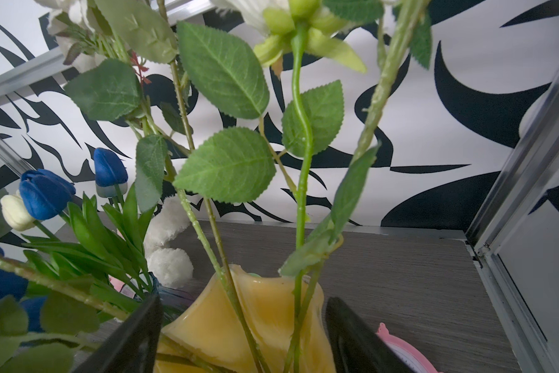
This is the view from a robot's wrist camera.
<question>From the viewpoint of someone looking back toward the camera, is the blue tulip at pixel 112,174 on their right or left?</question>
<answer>right</answer>
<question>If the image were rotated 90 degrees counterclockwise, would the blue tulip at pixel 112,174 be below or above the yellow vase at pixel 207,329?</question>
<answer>below</answer>
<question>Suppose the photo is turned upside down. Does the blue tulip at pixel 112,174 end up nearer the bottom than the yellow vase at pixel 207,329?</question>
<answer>yes</answer>
